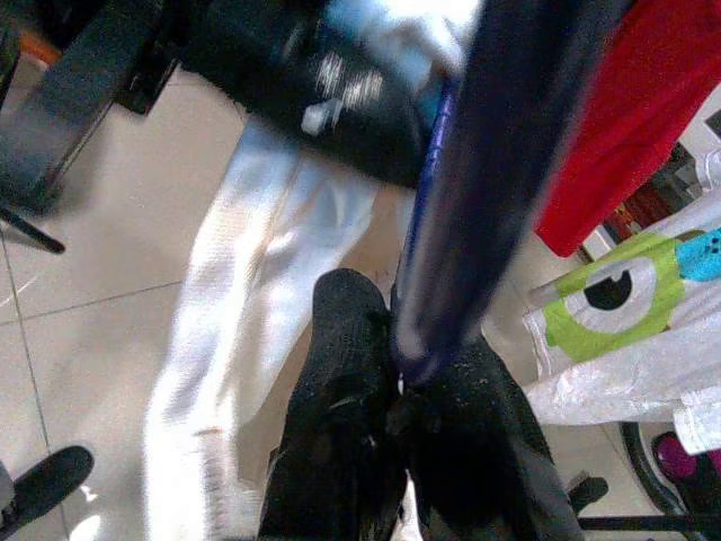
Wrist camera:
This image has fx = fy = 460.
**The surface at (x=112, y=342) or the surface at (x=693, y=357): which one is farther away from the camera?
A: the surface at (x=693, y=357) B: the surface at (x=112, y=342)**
B: the surface at (x=112, y=342)

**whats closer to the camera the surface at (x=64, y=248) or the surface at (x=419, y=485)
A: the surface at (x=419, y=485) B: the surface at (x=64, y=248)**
A: the surface at (x=419, y=485)

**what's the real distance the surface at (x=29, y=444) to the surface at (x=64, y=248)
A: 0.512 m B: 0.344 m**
B: 0.344 m

